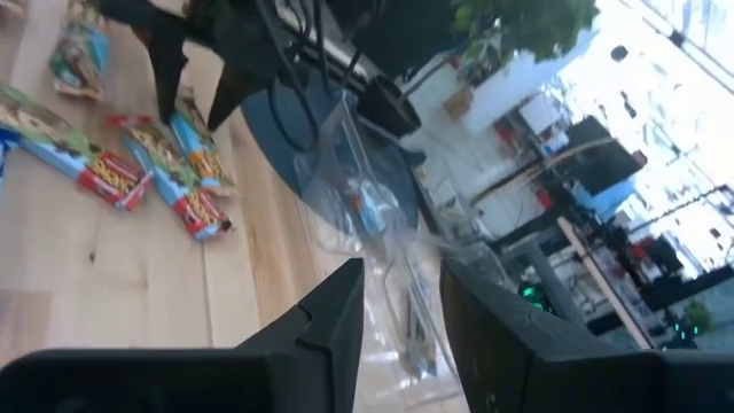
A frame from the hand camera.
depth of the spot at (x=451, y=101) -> 4.68 m
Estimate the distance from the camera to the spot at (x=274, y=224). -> 0.39 m
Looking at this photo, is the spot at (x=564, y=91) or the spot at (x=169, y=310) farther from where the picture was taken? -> the spot at (x=564, y=91)
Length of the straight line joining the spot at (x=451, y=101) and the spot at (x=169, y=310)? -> 4.79 m
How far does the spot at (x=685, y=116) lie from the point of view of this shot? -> 3.37 m
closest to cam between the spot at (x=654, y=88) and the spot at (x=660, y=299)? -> the spot at (x=660, y=299)
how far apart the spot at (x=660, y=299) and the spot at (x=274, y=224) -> 3.67 m
